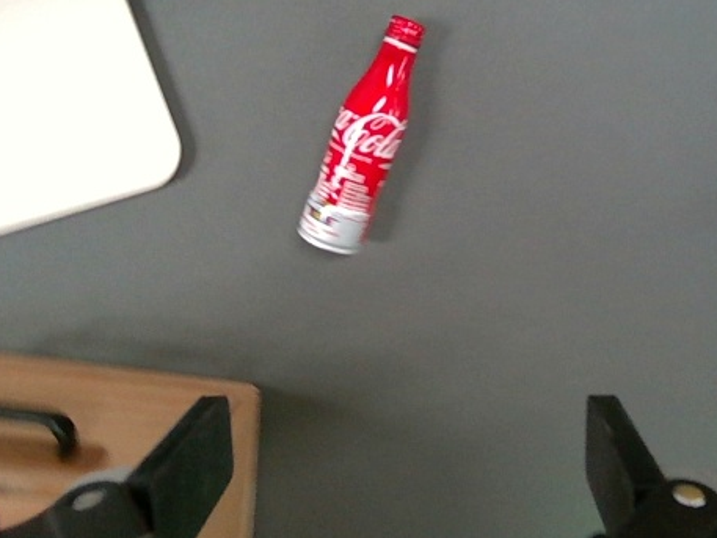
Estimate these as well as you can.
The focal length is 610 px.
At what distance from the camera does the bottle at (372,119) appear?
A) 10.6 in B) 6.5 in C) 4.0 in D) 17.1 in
D
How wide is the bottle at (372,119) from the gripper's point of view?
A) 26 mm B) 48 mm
B
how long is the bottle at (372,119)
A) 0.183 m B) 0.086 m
A
